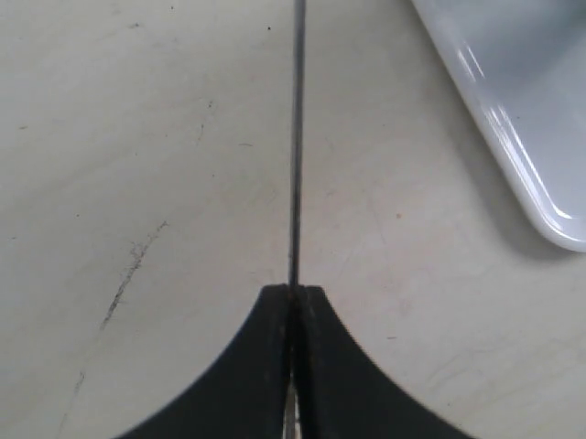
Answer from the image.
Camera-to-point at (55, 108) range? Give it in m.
0.247 m.

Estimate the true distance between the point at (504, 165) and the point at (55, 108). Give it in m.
0.240 m.

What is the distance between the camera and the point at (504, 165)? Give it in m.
0.233 m.

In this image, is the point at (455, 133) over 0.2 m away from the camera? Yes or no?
Yes.

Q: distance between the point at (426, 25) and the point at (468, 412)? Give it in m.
0.202 m.

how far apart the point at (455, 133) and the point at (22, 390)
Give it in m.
0.268 m.

